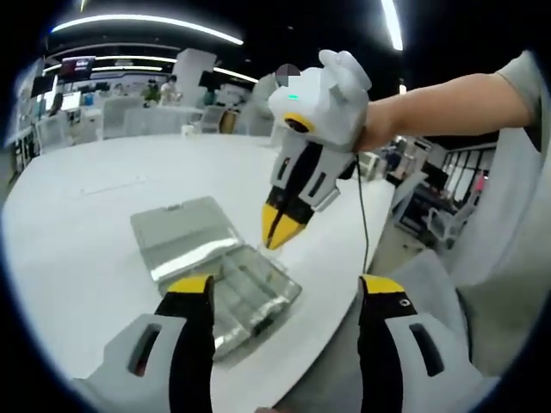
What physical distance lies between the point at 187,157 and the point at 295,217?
0.66 m

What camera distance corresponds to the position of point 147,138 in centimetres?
77.9

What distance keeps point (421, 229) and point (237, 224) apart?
3.10 metres

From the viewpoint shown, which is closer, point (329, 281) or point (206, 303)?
point (206, 303)

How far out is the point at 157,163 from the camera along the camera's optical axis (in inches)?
21.56

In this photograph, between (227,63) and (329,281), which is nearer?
(329,281)

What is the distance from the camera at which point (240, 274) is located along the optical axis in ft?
0.74

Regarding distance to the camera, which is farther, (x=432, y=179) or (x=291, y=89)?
(x=432, y=179)

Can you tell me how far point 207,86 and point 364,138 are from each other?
4.03m

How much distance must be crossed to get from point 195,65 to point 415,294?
5417mm

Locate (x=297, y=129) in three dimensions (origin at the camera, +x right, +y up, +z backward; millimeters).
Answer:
(12, 60, -147)

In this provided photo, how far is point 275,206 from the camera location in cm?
19.7

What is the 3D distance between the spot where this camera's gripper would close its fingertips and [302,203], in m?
0.08

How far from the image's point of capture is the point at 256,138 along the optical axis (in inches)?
56.73

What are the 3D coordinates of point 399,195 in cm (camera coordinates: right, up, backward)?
(80.3, 3.4, -107.7)

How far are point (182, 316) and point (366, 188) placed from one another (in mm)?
1143

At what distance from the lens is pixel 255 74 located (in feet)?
13.23

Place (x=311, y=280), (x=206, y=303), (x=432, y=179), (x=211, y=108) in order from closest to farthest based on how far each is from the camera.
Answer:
(x=206, y=303), (x=311, y=280), (x=211, y=108), (x=432, y=179)

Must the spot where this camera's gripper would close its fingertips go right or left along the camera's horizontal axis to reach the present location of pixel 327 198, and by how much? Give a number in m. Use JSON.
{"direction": "right", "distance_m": 0.045}

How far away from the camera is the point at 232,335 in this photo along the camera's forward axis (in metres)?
0.15

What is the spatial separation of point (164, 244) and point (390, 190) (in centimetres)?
144.3

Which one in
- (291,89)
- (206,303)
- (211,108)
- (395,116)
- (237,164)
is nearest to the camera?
(206,303)

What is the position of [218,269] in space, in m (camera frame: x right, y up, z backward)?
(-0.094, -0.100, -0.241)

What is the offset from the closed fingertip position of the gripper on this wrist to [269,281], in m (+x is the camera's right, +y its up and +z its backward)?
(-0.016, -0.064, -0.115)

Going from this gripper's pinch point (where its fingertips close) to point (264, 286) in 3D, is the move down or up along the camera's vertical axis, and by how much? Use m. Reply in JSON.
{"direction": "down", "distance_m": 0.064}

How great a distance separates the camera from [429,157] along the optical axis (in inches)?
160.13

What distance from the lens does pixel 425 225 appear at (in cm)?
227.5
